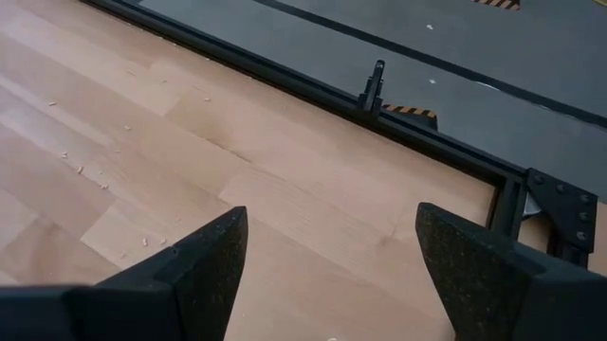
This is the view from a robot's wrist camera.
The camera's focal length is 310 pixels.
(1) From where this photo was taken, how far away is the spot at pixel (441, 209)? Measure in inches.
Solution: 3.9 inches
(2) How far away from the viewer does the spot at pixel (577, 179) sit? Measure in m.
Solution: 1.159 meters
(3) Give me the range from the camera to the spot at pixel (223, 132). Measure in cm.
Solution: 33.4 centimeters
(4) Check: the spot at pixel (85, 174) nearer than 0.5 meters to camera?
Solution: Yep
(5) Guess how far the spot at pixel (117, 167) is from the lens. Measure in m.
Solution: 0.308 meters
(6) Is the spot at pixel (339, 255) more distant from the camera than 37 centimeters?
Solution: Nope
